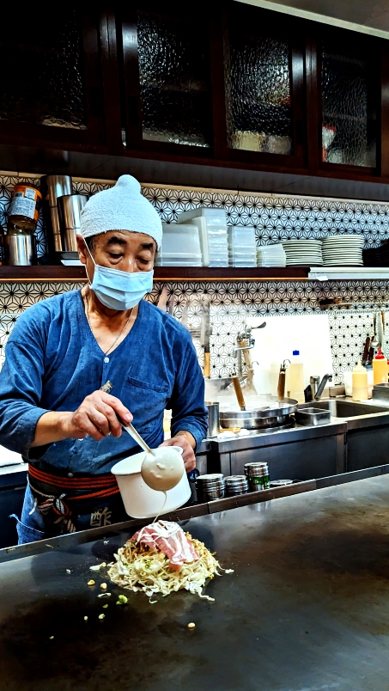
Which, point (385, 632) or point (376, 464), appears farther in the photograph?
point (376, 464)

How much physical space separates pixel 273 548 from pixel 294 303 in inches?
111

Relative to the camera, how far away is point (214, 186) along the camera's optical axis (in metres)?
3.66

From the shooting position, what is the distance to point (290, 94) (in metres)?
3.47

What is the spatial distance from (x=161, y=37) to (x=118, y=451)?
2.33 meters

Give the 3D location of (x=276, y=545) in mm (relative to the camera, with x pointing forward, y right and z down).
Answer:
(1400, 205, 502)

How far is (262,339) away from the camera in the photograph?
3.82 meters

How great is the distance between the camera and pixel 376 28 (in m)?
1.37

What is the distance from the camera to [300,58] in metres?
3.46

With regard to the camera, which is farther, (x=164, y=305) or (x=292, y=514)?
(x=164, y=305)

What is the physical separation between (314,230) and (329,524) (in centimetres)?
299

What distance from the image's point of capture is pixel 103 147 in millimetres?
2827

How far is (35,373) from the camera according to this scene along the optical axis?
164cm

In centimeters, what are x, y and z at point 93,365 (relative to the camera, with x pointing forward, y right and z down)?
(169, -30, 6)

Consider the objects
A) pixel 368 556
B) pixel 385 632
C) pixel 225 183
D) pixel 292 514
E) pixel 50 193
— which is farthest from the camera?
pixel 225 183

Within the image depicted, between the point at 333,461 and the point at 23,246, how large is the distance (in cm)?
207

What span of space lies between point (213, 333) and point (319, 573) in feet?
8.42

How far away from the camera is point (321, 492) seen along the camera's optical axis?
1.81 m

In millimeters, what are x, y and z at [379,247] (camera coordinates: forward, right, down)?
(4328, 1413, -746)

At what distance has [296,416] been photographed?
3366mm

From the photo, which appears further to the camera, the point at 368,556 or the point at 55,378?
the point at 55,378

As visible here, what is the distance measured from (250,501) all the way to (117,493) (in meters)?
0.42

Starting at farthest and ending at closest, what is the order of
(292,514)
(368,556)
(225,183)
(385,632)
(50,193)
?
(225,183) > (50,193) > (292,514) > (368,556) > (385,632)
